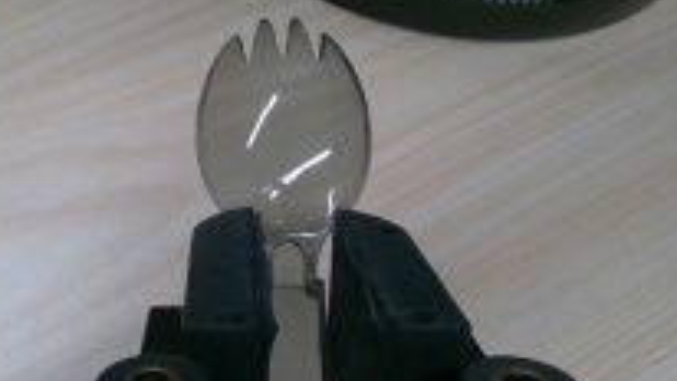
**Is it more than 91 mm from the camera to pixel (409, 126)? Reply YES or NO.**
YES

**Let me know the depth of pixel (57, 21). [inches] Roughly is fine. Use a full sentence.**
Pixel (57, 21) appears at a camera distance of 8 in.

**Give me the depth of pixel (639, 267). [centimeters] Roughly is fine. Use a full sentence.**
The depth of pixel (639, 267) is 19 cm.

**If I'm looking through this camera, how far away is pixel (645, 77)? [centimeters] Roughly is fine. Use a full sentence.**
The depth of pixel (645, 77) is 23 cm.

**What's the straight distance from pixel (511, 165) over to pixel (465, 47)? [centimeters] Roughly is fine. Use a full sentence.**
In the real scene, pixel (511, 165) and pixel (465, 47) are separated by 4 cm, point to point.

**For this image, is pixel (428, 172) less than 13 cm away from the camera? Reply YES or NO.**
NO

